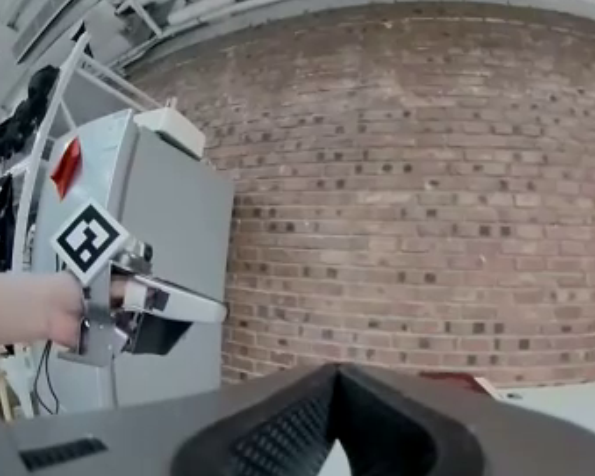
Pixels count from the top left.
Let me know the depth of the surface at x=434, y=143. 34.5 in
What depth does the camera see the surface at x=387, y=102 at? 38.0 in
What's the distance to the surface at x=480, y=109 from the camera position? 32.2 in
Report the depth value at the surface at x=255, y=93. 48.1 in
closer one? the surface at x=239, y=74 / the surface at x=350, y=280 the surface at x=350, y=280
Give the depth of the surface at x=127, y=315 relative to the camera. 10.0 in
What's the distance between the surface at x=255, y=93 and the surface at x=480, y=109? 40.7 in
